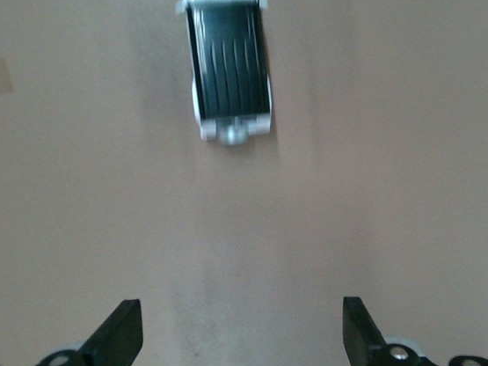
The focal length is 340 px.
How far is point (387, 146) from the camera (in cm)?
27.2
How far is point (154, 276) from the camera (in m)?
0.263
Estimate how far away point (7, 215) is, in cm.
24.6
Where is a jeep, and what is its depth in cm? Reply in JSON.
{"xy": [228, 76], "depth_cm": 21.4}
